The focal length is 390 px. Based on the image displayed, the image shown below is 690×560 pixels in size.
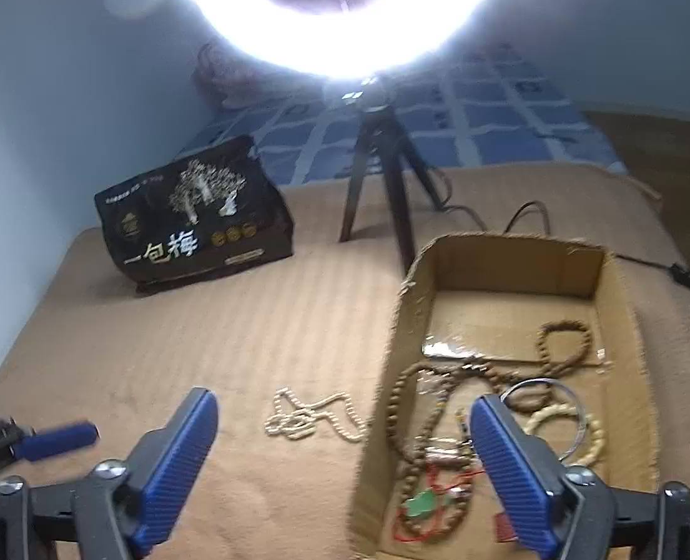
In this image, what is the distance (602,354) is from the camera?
0.849ft

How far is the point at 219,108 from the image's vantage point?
1110 millimetres

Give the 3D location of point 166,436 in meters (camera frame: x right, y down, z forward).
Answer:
(-0.046, 0.040, 0.086)

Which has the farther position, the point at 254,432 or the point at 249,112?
the point at 249,112

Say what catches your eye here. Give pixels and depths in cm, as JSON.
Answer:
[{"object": "red-corded green pendant", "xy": [421, 508], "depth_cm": 21.2}, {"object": "box", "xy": [642, 386], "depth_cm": 18.5}]

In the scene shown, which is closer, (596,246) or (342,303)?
(596,246)

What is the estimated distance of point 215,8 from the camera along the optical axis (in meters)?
0.260

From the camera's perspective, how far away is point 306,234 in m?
0.485

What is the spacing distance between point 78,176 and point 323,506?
782 millimetres

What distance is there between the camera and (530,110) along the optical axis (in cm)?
66.4

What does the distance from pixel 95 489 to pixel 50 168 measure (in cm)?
78.7

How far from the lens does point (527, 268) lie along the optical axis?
1.023 feet

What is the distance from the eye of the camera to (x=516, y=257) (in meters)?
0.310

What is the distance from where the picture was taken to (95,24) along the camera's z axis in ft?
2.010

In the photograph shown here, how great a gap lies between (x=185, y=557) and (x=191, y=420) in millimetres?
234

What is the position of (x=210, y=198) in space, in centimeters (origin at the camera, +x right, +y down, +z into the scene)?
(-15.5, -9.5, 41.7)

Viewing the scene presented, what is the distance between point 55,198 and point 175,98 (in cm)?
50.5
